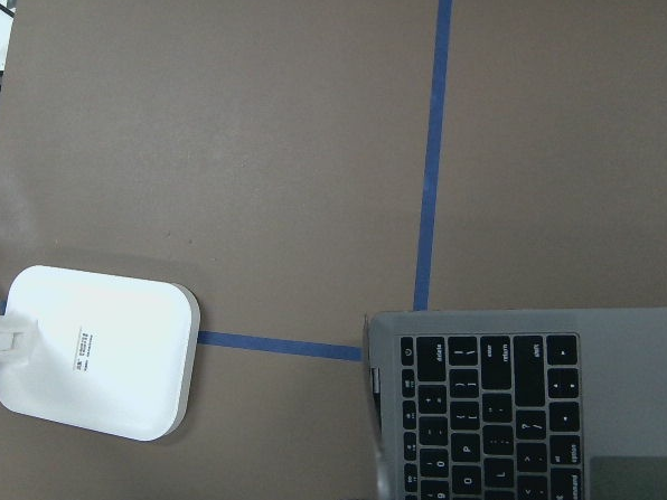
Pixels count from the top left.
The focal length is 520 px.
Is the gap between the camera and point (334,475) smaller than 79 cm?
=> Yes.
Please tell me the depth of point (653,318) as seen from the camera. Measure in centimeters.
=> Around 23 cm.
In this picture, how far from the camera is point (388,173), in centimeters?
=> Around 39 cm.
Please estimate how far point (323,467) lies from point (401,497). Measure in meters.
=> Around 0.15 m.
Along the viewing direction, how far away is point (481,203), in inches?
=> Around 15 in.
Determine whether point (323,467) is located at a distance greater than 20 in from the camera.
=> No.
